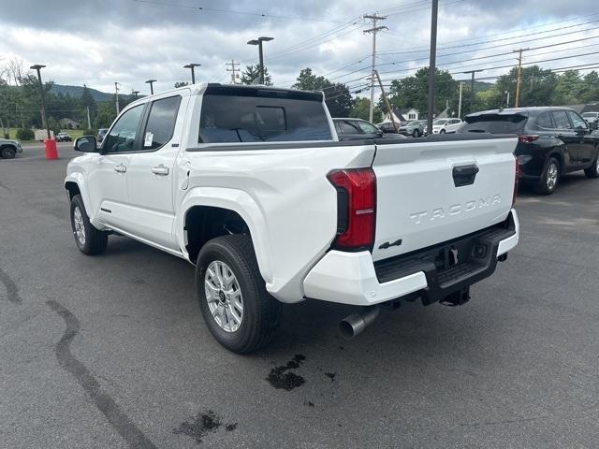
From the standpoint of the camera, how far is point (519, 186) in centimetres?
1047

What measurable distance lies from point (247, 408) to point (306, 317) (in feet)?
4.39

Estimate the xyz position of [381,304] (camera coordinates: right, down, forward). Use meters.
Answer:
(0.48, 0.47, 2.62)

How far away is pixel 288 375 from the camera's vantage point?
2.96 m

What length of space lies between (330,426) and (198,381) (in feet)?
3.11

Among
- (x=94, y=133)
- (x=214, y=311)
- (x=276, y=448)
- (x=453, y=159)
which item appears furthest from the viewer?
(x=94, y=133)

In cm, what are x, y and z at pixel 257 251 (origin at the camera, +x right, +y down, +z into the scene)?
(-26, 17, 279)

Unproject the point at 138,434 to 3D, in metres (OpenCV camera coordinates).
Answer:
(-0.87, 1.13, 2.39)

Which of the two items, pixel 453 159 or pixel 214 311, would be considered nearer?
pixel 453 159

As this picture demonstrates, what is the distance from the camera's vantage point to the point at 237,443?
7.61ft

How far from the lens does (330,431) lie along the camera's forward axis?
2.41 m

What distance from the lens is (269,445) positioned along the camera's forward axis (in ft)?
7.57

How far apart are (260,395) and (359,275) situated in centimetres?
107

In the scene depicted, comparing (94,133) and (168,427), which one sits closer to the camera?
(168,427)

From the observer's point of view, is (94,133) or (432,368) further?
(94,133)

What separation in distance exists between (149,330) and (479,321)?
2.74 metres

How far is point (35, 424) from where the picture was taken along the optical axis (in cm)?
248

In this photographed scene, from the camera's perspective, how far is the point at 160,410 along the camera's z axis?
2598mm

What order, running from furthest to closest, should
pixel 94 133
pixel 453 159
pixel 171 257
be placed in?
pixel 94 133 > pixel 171 257 > pixel 453 159

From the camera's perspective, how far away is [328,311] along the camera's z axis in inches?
158

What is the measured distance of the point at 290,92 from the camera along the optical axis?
432cm

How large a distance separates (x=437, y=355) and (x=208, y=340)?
1719 millimetres

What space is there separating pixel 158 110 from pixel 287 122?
1.22 meters
